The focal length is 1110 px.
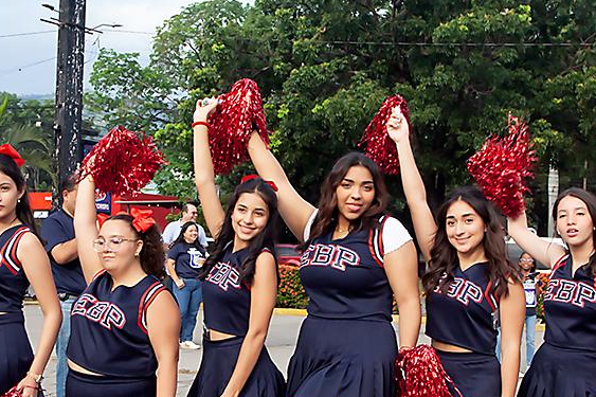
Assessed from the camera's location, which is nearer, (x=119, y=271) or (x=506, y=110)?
(x=119, y=271)

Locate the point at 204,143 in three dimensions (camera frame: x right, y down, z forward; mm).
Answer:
(-417, -243, 5000)

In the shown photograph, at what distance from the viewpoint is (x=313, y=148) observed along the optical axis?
2572 cm

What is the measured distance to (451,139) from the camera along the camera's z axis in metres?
26.1

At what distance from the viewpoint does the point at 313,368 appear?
14.7 ft

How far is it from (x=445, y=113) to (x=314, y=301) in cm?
2102

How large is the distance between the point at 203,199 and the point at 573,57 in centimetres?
2243

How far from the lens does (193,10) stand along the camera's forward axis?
38598 mm

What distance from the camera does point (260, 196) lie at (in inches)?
179

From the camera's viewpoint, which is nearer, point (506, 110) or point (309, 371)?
point (309, 371)

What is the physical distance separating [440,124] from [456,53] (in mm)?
1782

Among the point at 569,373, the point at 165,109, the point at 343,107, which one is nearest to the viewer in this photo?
the point at 569,373

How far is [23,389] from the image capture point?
441 cm

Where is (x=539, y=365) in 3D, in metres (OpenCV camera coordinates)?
(0.97, 0.67, 4.47)

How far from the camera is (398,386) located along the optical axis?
4391 mm

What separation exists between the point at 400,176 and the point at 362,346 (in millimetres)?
751

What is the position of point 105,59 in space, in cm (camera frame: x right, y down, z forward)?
(-707, -505, 4121)

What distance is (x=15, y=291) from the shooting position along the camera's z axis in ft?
15.2

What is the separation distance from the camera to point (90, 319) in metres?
4.42

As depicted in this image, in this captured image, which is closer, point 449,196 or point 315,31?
point 449,196

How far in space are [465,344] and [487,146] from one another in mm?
906

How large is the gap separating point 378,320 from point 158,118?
36.8m

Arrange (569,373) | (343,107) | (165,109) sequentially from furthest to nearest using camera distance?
(165,109) → (343,107) → (569,373)
